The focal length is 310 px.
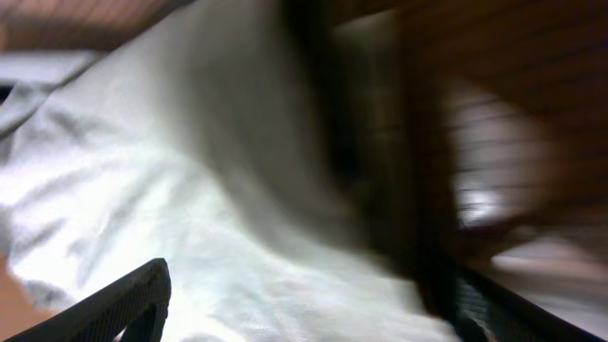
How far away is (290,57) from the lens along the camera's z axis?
0.090 meters

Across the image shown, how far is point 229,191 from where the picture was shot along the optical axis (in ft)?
0.429

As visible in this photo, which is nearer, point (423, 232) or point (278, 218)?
point (423, 232)

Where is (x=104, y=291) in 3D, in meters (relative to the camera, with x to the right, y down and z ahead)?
(-0.046, 0.028, 0.071)

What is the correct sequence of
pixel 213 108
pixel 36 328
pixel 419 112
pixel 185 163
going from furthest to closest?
pixel 185 163
pixel 213 108
pixel 419 112
pixel 36 328

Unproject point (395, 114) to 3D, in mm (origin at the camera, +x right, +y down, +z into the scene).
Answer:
(25, -15, 82)

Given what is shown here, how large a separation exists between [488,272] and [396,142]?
0.046 metres

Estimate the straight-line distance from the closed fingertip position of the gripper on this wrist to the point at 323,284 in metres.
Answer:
0.030

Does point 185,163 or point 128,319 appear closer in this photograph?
point 128,319

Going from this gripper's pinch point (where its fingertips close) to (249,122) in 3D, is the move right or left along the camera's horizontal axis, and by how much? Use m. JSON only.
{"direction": "left", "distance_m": 0.018}

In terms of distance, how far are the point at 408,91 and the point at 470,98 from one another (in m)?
0.014

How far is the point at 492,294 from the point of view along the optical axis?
69 mm

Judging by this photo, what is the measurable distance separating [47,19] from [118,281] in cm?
16.2

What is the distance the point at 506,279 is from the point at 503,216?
2.1 cm

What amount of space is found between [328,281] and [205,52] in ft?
0.311

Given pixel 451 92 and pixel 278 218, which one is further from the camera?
pixel 278 218

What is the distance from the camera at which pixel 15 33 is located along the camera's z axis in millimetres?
187

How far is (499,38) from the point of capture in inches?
2.50

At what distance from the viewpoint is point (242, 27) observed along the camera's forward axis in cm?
9.3

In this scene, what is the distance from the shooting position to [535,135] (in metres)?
0.067

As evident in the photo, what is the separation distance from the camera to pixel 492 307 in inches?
2.69

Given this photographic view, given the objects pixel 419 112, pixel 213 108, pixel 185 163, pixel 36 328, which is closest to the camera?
pixel 36 328

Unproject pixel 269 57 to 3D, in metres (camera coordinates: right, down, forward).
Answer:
(-0.010, -0.034, 0.093)

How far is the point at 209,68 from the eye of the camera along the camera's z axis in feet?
0.350

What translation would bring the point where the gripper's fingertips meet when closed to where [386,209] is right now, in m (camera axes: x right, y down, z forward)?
(0.026, -0.023, 0.000)

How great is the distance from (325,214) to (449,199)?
4.0cm

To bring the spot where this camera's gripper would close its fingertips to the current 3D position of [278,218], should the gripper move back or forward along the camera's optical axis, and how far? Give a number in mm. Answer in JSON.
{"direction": "forward", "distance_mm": 24}
